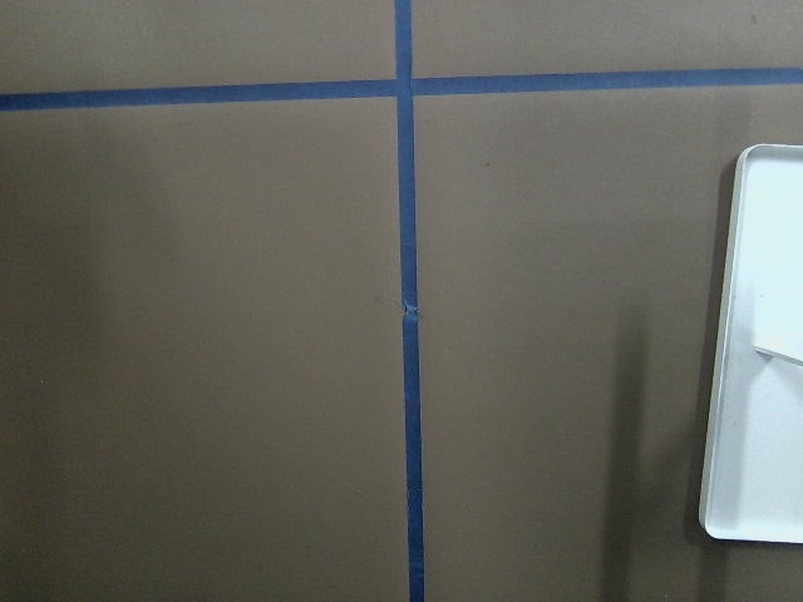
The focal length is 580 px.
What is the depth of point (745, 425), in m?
0.360
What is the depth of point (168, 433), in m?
0.373
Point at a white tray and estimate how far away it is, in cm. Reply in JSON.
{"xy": [750, 498], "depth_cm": 36.4}
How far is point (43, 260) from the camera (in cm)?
36.4
